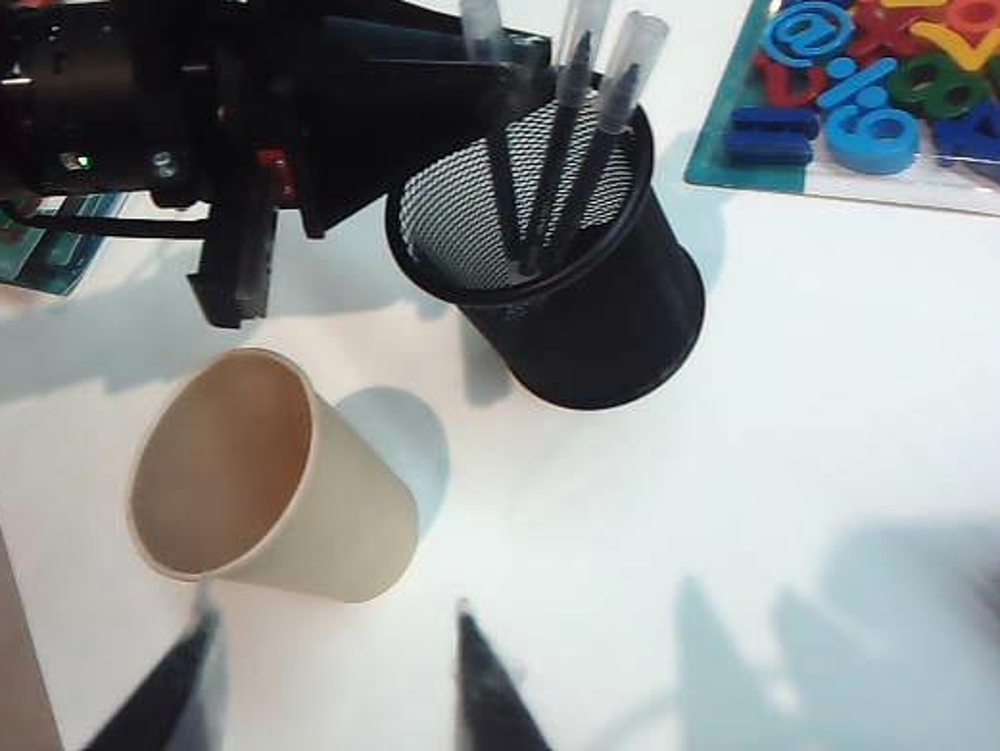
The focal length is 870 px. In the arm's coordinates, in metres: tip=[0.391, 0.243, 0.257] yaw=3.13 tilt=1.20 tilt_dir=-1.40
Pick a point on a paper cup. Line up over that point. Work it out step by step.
Paper cup: at (258, 486)
Where the gripper would land: below the image
Offset right in the image ≈ -0.141 m
Offset up in the image ≈ 0.103 m
Image right, in the arm's axes = (cos(yaw), sin(yaw)) = (cos(3.13), sin(3.13)) = (-1.000, 0.012)
Image up, in the arm's axes = (-sin(yaw), cos(yaw)) = (-0.012, -1.000)
Move = offset right × image right + offset up × image up = -0.141 × (-1.000, 0.012) + 0.103 × (-0.012, -1.000) = (0.140, -0.105) m
Goal = tip + move = (0.391, 0.243) + (0.140, -0.105) = (0.531, 0.138) m
Length of the move = √(0.140² + (-0.105)²) = 0.175 m
Lined up already (within 0.02 m)? 0.175 ≥ 0.02, so no
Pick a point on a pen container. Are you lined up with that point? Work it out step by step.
Pen container: at (594, 329)
Where the gripper would land: below the image
Offset right in the image ≈ -0.002 m
Offset up in the image ≈ 0.129 m
Image right, in the arm's axes = (cos(yaw), sin(yaw)) = (cos(3.13), sin(3.13)) = (-1.000, 0.012)
Image up, in the arm's axes = (-sin(yaw), cos(yaw)) = (-0.012, -1.000)
Move = offset right × image right + offset up × image up = -0.002 × (-1.000, 0.012) + 0.129 × (-0.012, -1.000) = (0.000, -0.129) m
Goal = tip + move = (0.391, 0.243) + (0.000, -0.129) = (0.391, 0.114) m
Length of the move = √(0.000² + (-0.129)²) = 0.129 m
Lined up (within 0.02 m)? 0.129 ≥ 0.02, so no
